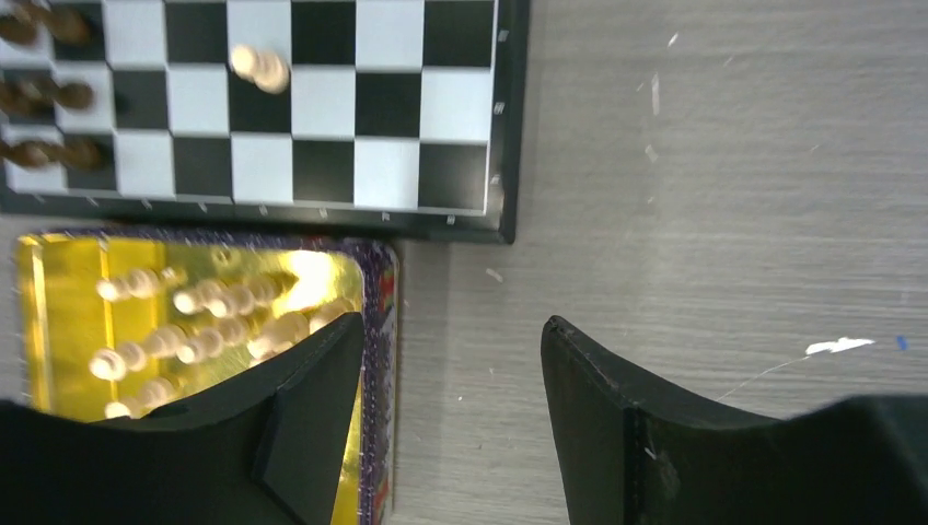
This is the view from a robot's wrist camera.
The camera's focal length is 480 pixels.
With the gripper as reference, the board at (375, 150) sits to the left.
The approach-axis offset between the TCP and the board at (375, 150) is 0.104m.
